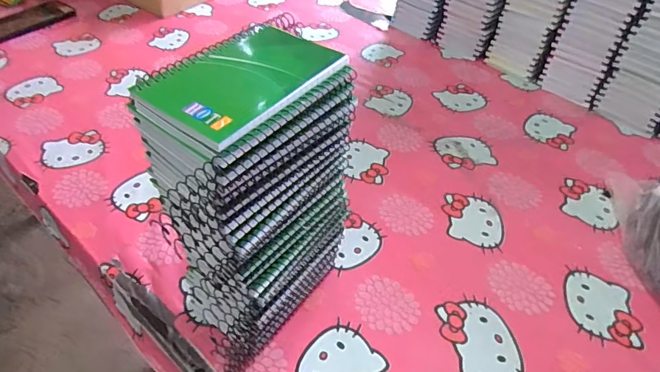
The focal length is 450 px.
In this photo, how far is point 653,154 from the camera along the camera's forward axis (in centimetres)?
70.0

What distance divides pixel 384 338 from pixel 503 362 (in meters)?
0.11

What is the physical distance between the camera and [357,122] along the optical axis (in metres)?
0.68

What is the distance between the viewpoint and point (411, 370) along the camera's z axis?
1.410 ft

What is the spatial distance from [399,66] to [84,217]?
57.9 cm

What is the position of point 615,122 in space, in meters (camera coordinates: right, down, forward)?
(0.460, -0.103, 0.742)

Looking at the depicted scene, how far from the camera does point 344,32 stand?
892mm

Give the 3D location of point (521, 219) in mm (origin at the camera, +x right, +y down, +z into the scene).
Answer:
(239, 41, 577)

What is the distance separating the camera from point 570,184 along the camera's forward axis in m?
0.63

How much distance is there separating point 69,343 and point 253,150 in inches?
50.47

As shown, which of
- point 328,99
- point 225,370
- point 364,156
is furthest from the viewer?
point 364,156

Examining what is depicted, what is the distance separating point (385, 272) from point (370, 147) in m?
0.21

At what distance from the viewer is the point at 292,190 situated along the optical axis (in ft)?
1.08

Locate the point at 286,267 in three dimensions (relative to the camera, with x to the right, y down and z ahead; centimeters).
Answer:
(-3.6, 6.7, 37.3)

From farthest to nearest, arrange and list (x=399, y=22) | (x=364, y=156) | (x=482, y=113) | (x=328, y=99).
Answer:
(x=399, y=22), (x=482, y=113), (x=364, y=156), (x=328, y=99)

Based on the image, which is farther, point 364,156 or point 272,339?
point 364,156

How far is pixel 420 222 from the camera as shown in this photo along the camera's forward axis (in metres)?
0.56

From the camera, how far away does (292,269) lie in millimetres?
385

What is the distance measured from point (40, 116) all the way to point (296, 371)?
0.54 metres

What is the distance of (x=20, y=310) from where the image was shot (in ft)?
4.12

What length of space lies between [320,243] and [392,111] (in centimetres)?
37.0

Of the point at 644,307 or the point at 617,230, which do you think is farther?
the point at 617,230
